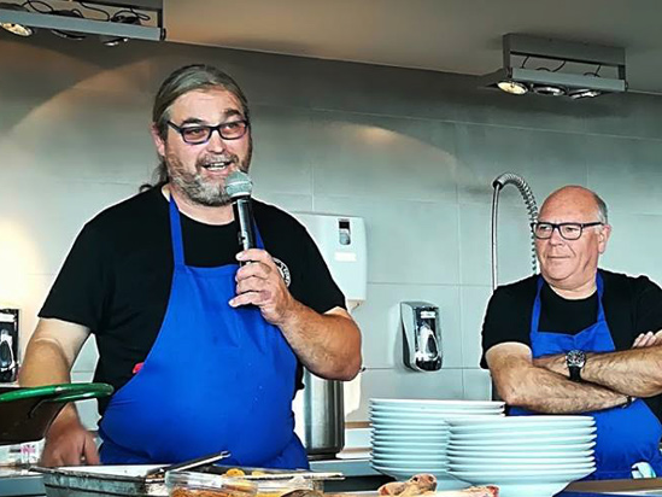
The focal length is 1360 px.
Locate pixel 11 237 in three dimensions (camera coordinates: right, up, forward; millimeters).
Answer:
(-1147, 42, 4913)

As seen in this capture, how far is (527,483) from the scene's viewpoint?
172cm

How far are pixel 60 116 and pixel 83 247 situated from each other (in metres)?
2.52

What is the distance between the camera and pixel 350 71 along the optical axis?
222 inches

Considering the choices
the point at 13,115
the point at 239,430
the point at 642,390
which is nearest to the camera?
the point at 239,430

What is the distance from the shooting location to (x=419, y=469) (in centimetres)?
206

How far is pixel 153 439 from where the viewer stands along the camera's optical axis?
244 cm

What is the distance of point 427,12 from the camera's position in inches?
193

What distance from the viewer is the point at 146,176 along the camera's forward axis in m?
5.21

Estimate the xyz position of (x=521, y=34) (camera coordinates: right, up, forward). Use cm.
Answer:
(74, 83, 525)

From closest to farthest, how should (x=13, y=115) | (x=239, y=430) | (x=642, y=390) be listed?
1. (x=239, y=430)
2. (x=642, y=390)
3. (x=13, y=115)

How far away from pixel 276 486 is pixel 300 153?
13.4 ft

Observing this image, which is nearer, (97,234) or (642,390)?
(97,234)

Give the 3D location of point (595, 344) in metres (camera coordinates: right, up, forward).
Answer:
(0.70, -0.25, 3.58)

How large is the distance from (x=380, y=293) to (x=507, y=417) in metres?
3.78

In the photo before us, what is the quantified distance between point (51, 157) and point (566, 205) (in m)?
2.11

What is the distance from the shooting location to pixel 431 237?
18.7 feet

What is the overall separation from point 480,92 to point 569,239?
7.65ft

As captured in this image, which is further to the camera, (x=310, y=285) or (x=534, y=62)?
(x=534, y=62)

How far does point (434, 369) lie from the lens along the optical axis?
5.51 metres

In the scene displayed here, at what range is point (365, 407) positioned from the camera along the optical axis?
17.8ft

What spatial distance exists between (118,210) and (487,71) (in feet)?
11.1

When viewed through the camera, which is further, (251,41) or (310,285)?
(251,41)
